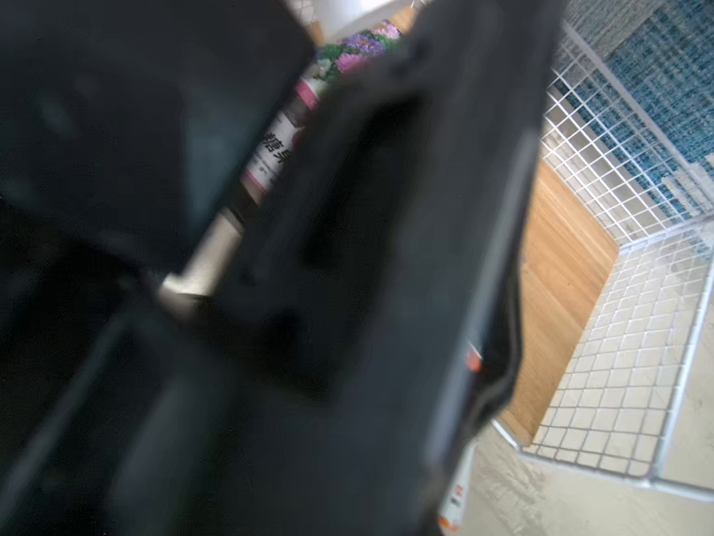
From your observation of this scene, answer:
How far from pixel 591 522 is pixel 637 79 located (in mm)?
387

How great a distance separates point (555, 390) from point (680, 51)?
0.333m

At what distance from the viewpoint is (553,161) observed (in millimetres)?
275

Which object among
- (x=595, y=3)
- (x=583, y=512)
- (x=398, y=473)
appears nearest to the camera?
(x=398, y=473)

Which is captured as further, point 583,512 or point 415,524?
point 583,512

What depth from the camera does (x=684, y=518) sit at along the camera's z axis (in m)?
0.218

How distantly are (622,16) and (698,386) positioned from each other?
34.0cm

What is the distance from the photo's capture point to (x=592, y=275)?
0.804 feet

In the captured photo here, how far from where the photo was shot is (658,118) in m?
0.312

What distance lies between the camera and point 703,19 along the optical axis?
254mm

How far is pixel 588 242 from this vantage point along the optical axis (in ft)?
0.836

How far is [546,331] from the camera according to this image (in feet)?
0.705

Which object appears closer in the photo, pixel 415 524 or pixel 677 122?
pixel 415 524

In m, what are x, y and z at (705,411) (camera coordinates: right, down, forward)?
(0.309, 0.119, 0.255)

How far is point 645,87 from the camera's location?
1.002 ft

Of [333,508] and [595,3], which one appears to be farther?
[595,3]

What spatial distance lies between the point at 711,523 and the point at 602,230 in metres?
0.225

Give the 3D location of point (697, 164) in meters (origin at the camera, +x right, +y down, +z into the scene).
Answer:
(0.370, -0.105, 0.309)

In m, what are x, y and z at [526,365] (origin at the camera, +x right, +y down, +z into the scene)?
(0.114, 0.061, 0.203)

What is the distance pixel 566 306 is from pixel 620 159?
0.224m

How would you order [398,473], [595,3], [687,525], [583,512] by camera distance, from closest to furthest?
[398,473]
[583,512]
[687,525]
[595,3]

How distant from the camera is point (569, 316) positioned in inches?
8.90

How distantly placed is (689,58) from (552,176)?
0.602 ft
